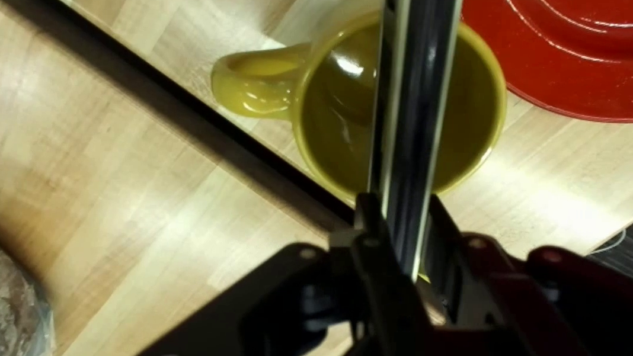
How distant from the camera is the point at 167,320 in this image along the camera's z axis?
0.407 meters

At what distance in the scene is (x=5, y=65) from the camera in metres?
0.301

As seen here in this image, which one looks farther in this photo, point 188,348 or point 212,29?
point 212,29

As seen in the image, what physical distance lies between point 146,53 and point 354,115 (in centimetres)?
14.3

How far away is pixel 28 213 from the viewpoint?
1.188 feet

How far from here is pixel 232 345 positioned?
3.39 inches

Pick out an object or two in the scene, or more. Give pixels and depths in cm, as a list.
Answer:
- black spirit level (416, 111): 13.2 cm

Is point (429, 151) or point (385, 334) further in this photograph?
point (429, 151)

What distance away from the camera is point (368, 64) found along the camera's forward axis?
0.277m

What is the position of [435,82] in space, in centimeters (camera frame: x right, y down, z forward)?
(3.5, -2.8, 12.7)

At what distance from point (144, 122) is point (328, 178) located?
0.173 m

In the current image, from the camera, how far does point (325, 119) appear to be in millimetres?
248

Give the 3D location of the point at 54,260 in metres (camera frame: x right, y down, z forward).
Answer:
(-0.229, 0.073, 0.384)

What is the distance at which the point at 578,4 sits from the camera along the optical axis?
248mm

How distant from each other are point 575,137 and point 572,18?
8.2 cm

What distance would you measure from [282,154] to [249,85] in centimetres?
12.3

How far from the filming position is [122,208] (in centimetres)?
35.1

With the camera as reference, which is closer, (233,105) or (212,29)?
(233,105)
